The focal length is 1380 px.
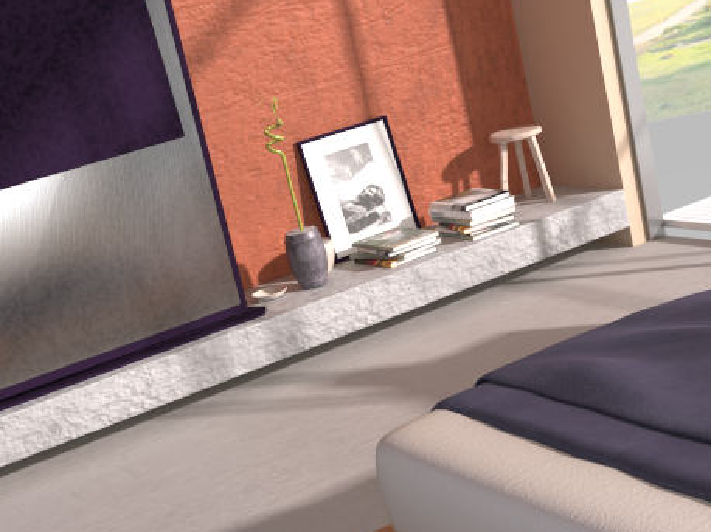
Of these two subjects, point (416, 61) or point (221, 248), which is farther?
point (416, 61)

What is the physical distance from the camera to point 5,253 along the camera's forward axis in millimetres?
5019

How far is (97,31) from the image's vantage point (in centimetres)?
516

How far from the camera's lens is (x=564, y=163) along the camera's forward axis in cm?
656

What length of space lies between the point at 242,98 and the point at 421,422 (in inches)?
124

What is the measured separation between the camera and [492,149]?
258 inches

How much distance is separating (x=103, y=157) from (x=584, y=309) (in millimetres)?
1975

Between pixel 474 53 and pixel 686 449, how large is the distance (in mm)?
4158

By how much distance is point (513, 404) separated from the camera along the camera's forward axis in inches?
117

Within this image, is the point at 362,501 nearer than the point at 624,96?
Yes

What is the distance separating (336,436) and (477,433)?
190 cm

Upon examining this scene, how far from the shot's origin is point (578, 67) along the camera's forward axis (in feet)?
20.5

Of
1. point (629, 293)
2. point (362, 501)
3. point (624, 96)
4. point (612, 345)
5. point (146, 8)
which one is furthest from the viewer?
point (624, 96)

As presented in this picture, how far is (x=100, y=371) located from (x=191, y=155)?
898 mm

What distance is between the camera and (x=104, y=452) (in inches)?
203

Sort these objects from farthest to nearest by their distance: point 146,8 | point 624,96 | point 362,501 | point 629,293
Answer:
point 624,96 > point 629,293 > point 146,8 > point 362,501

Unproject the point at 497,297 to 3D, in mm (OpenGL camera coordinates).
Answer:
(619, -136, -5987)

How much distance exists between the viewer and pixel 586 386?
114 inches

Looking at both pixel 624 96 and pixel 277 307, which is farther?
pixel 624 96

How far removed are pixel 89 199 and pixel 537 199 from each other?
7.33 ft

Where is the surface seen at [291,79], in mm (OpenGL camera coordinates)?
(-277, 801, -6019)

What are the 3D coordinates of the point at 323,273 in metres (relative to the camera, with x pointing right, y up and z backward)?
(-0.13, -0.03, -5.73)

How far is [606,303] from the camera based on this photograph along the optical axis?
18.1ft
